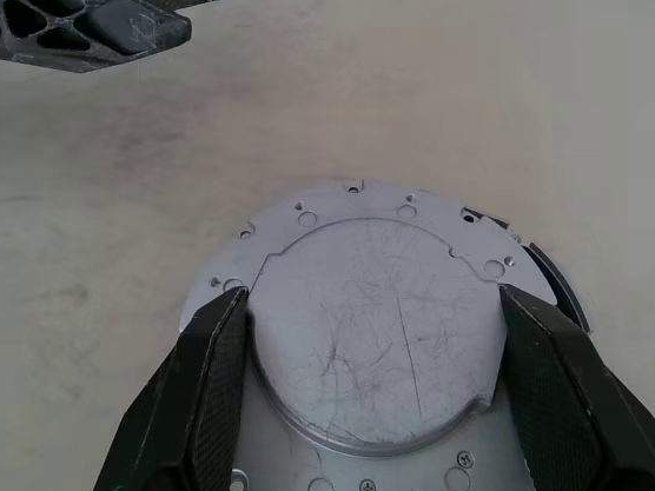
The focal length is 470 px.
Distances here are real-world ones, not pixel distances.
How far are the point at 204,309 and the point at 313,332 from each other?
23 mm

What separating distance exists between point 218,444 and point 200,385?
0.011 m

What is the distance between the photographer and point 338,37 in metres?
0.226

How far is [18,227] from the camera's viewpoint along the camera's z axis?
166 mm

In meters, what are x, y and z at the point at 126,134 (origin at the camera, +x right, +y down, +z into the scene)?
(-0.085, -0.047, 0.193)

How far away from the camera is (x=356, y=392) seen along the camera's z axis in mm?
91

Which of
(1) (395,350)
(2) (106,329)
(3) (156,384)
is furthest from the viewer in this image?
(2) (106,329)

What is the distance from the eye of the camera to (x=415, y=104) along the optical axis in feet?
0.637

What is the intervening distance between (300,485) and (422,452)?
0.076 feet

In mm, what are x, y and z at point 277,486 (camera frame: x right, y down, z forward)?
(-9, 44, 86)

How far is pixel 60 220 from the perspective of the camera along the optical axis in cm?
16.7

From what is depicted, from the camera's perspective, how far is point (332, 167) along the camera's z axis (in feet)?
0.578

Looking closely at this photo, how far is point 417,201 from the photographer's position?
0.396ft

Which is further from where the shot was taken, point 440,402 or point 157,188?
point 157,188

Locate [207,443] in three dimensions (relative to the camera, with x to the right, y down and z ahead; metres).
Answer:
(-0.018, 0.030, 0.070)

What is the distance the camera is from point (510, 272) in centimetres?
10.7

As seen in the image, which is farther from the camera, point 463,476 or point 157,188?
point 157,188

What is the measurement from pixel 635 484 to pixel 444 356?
0.037 meters

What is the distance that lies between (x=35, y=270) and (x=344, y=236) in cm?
11.1

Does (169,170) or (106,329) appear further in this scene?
(169,170)

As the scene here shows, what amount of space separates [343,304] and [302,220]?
0.086 feet

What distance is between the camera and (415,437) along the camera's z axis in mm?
86

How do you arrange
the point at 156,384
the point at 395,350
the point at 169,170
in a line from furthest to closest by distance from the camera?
1. the point at 169,170
2. the point at 395,350
3. the point at 156,384
